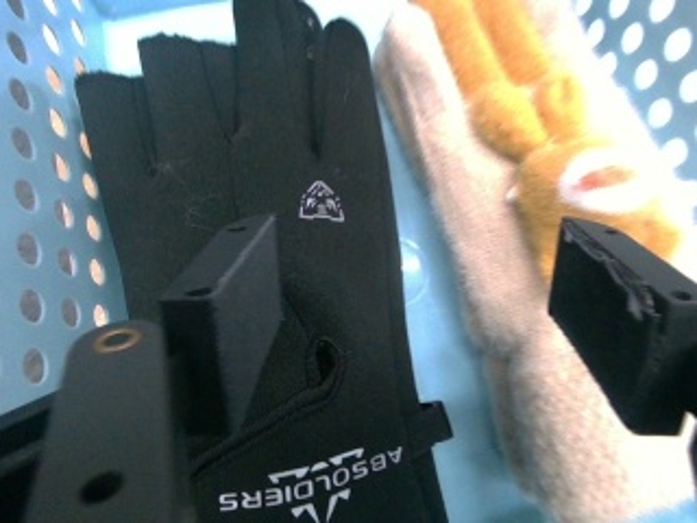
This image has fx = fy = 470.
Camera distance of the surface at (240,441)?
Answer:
around 5.0 inches
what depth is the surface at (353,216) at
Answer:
around 5.9 inches
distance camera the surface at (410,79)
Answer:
around 6.6 inches
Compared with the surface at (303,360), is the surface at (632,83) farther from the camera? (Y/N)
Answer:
Y
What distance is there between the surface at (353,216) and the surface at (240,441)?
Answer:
around 2.9 inches
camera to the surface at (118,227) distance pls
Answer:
around 5.9 inches
